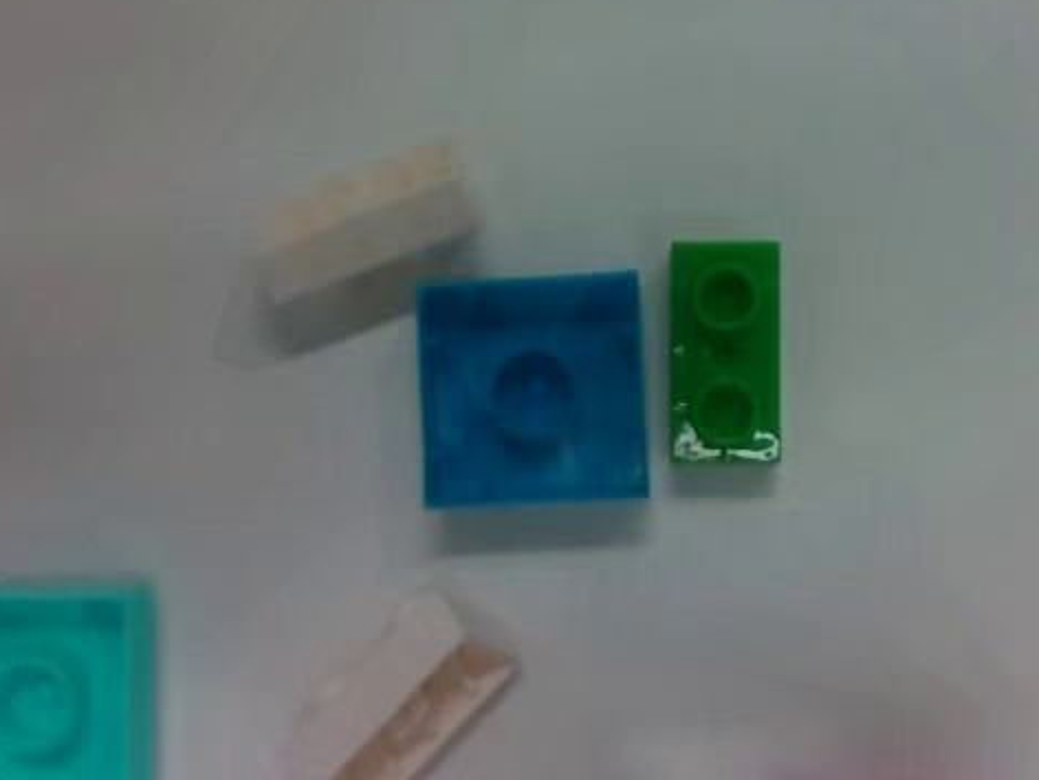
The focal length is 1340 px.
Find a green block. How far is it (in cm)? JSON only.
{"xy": [725, 351], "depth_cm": 18.7}
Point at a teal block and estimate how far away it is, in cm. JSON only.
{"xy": [34, 681], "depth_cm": 19.1}
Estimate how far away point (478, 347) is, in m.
0.190
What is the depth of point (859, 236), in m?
0.195
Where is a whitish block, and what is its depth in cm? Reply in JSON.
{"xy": [362, 225], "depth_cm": 18.6}
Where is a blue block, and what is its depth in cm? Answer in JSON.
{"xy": [531, 391], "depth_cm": 19.0}
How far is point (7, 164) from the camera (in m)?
0.204
